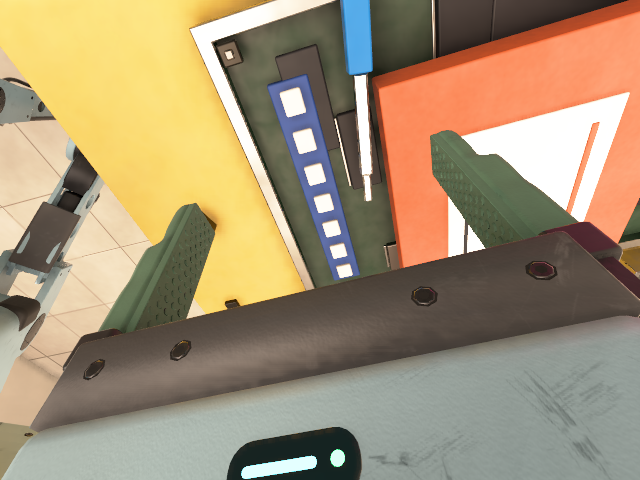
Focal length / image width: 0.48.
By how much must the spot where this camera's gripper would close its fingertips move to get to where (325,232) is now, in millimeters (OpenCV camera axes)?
(10, 15, 257)

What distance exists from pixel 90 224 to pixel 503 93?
1.50 meters

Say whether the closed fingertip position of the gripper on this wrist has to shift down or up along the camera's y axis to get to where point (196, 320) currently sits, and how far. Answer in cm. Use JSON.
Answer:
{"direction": "down", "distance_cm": 4.3}

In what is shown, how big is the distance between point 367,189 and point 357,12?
147mm

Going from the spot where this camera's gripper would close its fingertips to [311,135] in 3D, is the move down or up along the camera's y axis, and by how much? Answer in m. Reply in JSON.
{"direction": "up", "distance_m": 0.082}

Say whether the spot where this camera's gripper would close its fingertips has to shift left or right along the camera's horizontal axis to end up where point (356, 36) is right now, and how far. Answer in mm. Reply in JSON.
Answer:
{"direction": "right", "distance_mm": 31}

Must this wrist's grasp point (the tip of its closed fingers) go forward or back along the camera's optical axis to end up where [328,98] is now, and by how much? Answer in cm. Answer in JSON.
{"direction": "forward", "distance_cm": 15.9}

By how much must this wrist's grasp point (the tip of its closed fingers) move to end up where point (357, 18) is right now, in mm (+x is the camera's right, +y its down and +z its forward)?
(31, -142, 88)

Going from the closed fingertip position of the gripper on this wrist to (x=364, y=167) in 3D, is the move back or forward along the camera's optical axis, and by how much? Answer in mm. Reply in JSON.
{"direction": "forward", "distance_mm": 156}

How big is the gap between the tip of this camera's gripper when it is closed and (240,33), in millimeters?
199

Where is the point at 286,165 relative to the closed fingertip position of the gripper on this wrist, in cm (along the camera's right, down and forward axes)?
(-3.5, -6.0, 20.8)

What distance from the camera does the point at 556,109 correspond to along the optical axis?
0.28 meters

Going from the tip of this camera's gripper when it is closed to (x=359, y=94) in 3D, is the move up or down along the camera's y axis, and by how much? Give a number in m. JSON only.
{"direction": "up", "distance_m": 0.100}

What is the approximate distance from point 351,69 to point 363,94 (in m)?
0.02

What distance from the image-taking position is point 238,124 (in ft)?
1.03

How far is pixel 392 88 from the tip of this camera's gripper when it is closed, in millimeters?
159

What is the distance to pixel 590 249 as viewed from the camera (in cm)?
7.0

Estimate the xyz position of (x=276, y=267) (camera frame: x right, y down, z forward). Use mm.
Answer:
(-65, 41, 473)

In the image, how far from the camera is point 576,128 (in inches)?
11.22

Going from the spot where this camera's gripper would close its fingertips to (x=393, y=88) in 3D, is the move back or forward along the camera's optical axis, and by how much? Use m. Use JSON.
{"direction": "forward", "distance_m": 0.108}
